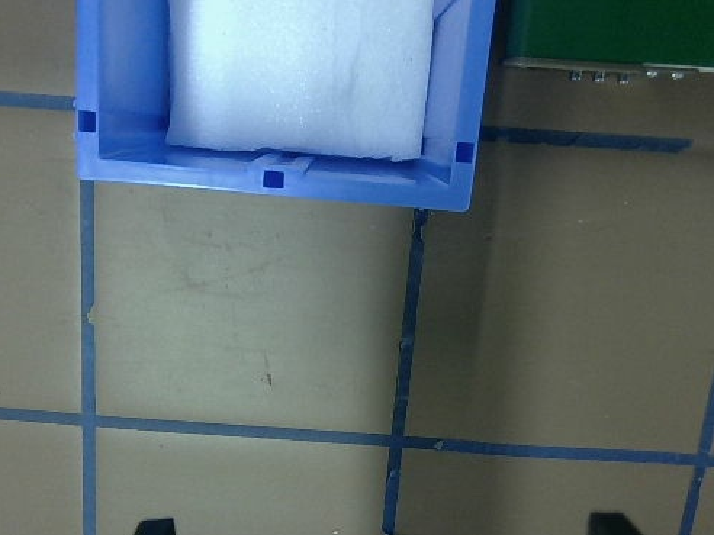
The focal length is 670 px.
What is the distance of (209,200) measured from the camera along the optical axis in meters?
0.469

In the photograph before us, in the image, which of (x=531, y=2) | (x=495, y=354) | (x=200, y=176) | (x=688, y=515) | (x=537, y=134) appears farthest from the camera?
(x=688, y=515)

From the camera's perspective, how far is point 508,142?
470mm

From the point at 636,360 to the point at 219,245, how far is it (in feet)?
1.047

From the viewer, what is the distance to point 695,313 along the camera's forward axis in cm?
50.3

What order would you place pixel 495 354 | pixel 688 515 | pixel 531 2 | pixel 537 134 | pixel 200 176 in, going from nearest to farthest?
pixel 200 176 < pixel 531 2 < pixel 537 134 < pixel 495 354 < pixel 688 515

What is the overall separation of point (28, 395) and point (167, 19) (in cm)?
29.3

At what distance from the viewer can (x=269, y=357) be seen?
19.50 inches

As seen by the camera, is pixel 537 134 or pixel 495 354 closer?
pixel 537 134

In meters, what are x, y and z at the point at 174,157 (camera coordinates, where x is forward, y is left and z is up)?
(0.382, 0.104, 0.063)

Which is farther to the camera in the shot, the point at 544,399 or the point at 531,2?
the point at 544,399

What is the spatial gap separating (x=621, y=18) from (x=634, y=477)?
34.1 cm

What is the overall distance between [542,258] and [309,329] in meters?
0.175

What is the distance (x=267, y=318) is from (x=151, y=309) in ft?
0.279

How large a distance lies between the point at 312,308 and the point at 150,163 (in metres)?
0.190

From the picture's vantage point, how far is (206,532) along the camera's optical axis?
0.524 meters

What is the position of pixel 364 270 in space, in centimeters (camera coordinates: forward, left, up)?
(48.5, -0.6, -0.2)

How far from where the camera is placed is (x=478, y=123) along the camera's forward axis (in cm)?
33.6

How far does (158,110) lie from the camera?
0.419m

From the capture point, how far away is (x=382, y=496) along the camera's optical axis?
523 mm

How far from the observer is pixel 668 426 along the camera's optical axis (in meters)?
0.521

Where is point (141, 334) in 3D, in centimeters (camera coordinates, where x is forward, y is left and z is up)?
(48.8, 15.9, -4.9)

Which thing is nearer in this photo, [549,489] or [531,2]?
[531,2]
